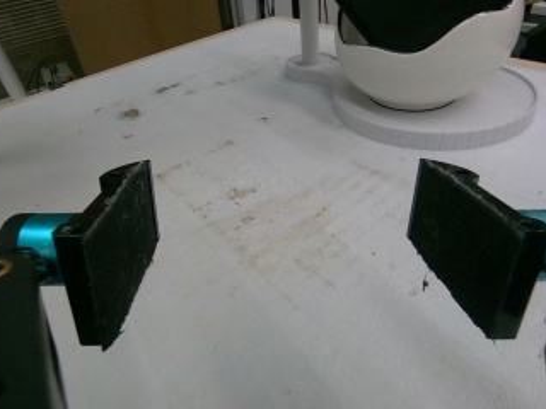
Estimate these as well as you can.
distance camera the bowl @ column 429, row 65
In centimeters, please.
Estimated at 26.3 cm.
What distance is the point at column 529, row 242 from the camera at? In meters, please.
About 0.073 m.
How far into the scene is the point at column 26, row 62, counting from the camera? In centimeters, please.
About 201.9 cm.
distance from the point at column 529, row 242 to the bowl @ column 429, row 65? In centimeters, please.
Estimated: 22.5 cm.
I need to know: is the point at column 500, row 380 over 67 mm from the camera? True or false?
true
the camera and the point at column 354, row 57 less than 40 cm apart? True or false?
true
